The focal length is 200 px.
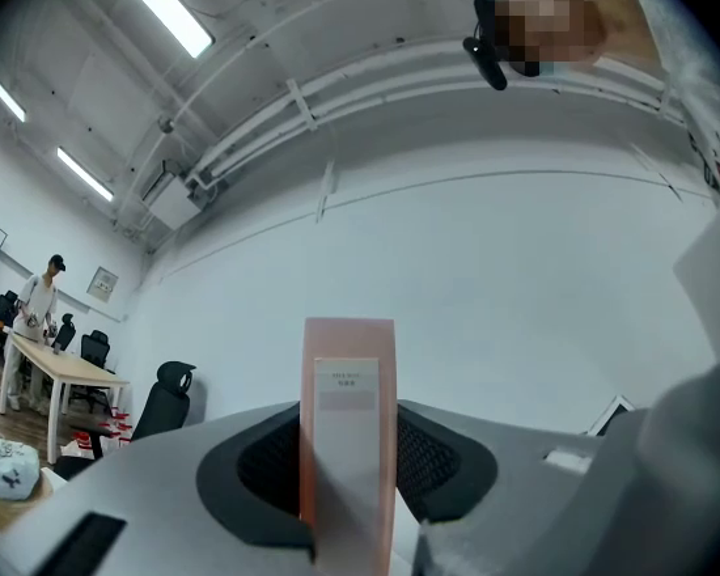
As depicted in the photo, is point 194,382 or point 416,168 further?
point 416,168

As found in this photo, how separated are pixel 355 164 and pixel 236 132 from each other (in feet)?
3.447

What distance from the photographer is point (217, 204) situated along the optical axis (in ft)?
7.877

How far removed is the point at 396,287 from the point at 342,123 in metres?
2.307

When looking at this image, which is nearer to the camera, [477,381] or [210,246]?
[477,381]

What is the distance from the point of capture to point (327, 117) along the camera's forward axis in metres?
1.194

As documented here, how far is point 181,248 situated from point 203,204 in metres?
0.891

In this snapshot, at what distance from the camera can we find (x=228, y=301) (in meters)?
1.143

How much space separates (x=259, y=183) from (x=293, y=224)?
1.453 metres

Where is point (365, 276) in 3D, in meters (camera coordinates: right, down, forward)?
(0.025, -0.047, 0.840)

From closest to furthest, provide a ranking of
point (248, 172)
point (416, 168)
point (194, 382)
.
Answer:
point (194, 382), point (416, 168), point (248, 172)

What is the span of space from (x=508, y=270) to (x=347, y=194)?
0.976 meters

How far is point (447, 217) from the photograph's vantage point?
0.841m

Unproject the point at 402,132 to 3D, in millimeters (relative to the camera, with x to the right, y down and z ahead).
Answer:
(389, -1370, 1507)

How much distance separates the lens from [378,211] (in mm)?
1018

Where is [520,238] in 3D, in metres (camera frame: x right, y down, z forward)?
(0.633, -0.199, 0.667)

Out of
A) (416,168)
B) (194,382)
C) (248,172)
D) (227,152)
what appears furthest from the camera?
(248,172)

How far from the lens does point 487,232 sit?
73.5 cm

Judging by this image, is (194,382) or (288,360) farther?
(194,382)

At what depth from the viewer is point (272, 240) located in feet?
4.193

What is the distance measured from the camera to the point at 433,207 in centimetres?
89.7

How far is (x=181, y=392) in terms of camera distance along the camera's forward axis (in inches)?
27.03

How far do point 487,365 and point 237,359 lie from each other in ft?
3.543
